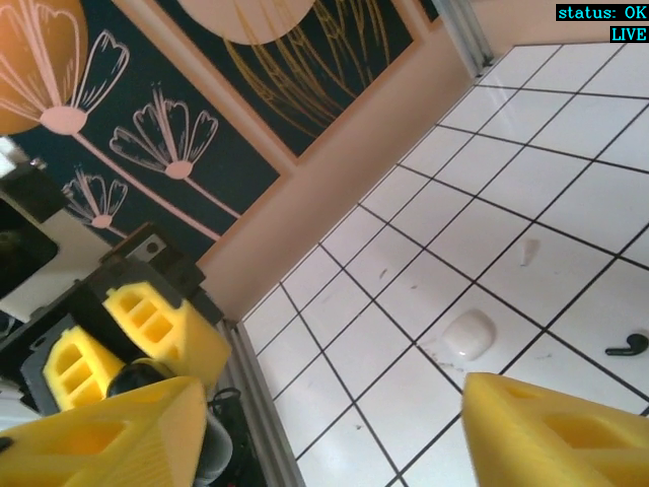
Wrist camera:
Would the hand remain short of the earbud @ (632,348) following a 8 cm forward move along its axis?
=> Yes.
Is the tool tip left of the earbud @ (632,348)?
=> Yes.
